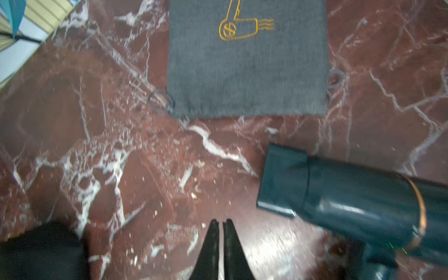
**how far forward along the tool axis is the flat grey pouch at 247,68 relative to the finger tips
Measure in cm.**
roughly 16.2 centimetres

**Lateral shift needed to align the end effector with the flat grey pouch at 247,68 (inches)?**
1.3 inches to the right

